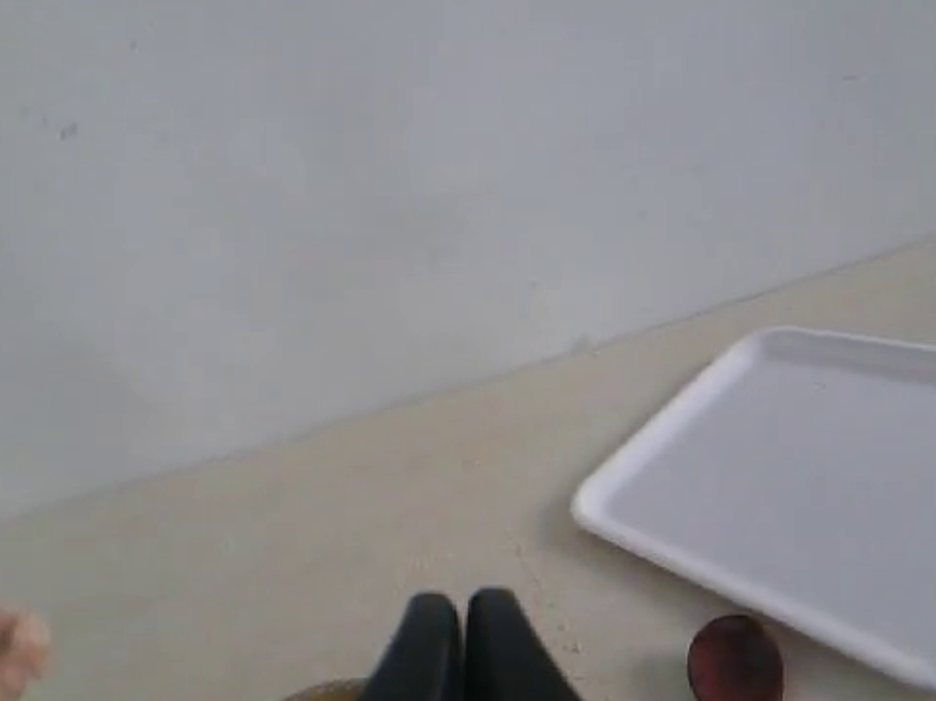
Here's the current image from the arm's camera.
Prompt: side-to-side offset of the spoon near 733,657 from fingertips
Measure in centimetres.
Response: Right by 11.9 cm.

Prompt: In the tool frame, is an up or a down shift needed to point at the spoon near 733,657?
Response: Down.

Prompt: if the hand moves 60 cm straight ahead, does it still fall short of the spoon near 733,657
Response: No.

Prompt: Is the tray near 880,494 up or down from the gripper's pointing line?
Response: Down.

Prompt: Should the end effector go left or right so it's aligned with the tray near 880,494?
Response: Right.

